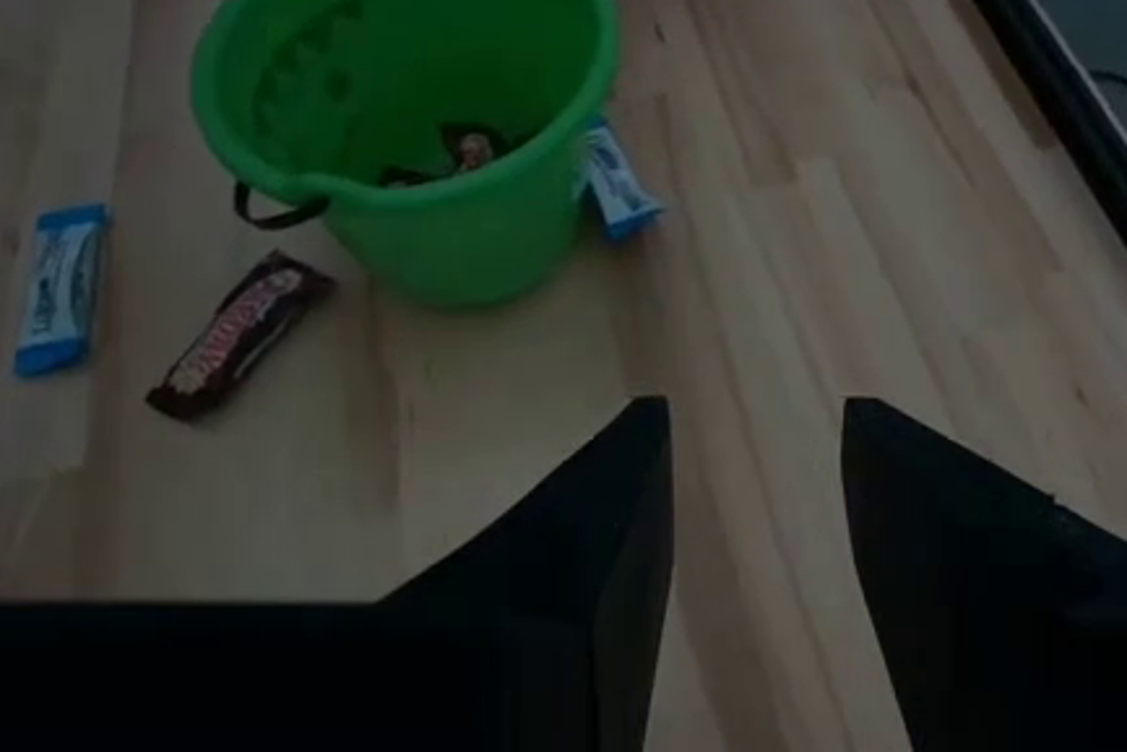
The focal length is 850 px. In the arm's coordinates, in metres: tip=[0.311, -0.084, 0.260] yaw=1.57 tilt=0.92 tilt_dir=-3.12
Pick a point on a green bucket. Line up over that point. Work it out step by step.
Green bucket: at (425, 22)
Where the gripper would land: (727, 690)
Error right in the picture ≈ -0.141 m
Error up in the picture ≈ 0.285 m
Picture right, in the arm's axes = (cos(yaw), sin(yaw)) = (cos(1.57), sin(1.57)) = (0.001, 1.000)
Picture up, in the arm's axes = (-sin(yaw), cos(yaw)) = (-1.000, 0.001)
Move = error right · picture right + error up · picture up = -0.141 · (0.001, 1.000) + 0.285 · (-1.000, 0.001) = (-0.285, -0.141) m
Goal = tip + move = (0.311, -0.084) + (-0.285, -0.141) = (0.026, -0.225) m
Distance to move = √((-0.285)² + (-0.141)²) = 0.318 m
Lined up to begin with (within 0.02 m)? 0.318 ≥ 0.02, so no
